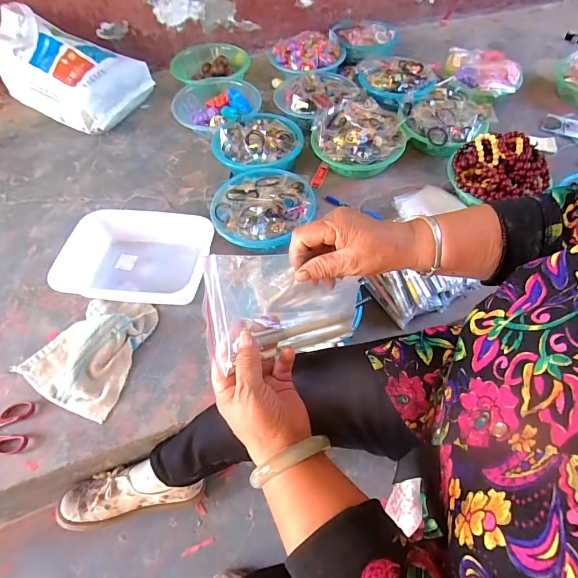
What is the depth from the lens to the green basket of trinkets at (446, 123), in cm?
99.8
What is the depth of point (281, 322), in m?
0.366
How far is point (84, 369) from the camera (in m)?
0.652
